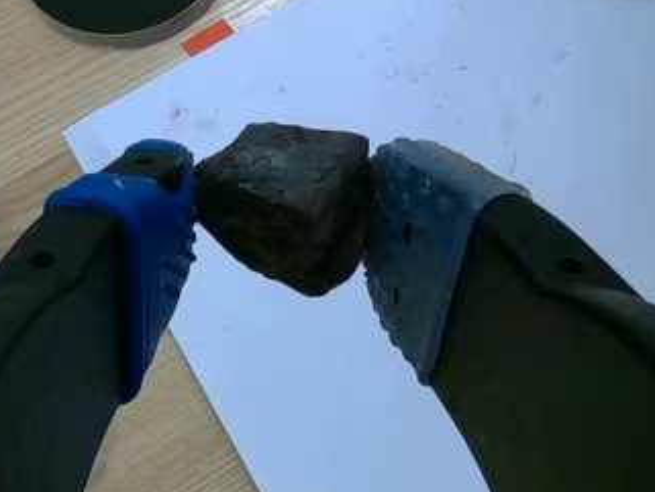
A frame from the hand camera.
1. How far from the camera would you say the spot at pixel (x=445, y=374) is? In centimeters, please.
13.1 centimeters
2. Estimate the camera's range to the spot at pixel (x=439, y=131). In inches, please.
11.9 inches
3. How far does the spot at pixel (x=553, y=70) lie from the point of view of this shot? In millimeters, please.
310 millimeters
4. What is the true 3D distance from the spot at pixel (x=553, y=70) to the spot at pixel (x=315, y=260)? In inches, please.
8.0 inches
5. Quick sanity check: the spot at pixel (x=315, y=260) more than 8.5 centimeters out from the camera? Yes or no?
Yes
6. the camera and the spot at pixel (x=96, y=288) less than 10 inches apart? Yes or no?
Yes
